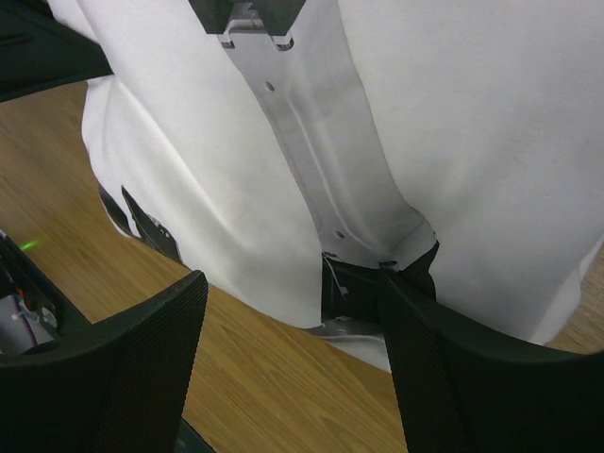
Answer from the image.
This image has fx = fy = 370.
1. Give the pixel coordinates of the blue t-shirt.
Not visible
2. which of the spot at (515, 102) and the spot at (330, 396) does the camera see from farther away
The spot at (330, 396)
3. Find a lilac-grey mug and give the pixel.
Not found
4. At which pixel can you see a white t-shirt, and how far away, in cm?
(472, 142), 9.6 cm
